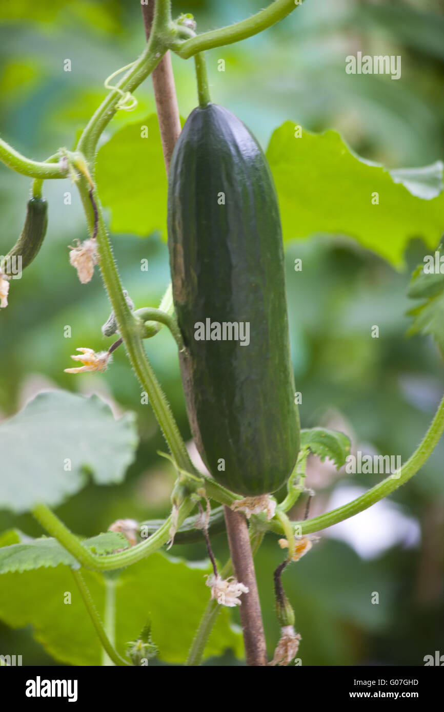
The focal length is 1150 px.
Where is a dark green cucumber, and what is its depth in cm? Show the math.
Location: (231, 295)
Edge pixels: (211, 104), (254, 494)
Apparent size = √((254 - 211)² + (494 - 104)²) = 392 px
True size ≈ 17.2 cm
Depth = focal length × true size / apparent size = 1150 × 17.2 / 392 = 50.5 cm
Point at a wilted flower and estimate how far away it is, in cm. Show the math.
Location: (89, 361)
Edge pixels: (65, 369), (111, 356)
Apparent size = √((111 - 65)² + (369 - 356)²) = 48 px
True size ≈ 2.0 cm
Depth = focal length × true size / apparent size = 1150 × 2.0 / 48 = 47.9 cm
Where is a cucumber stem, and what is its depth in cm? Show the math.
Location: (202, 80)
Edge pixels: (199, 52), (204, 107)
Apparent size = √((204 - 199)² + (107 - 52)²) = 55 px
True size ≈ 2.4 cm
Depth = focal length × true size / apparent size = 1150 × 2.4 / 55 = 50.2 cm
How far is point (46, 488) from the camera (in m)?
0.43
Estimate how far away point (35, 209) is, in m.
0.51
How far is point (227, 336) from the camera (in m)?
0.50
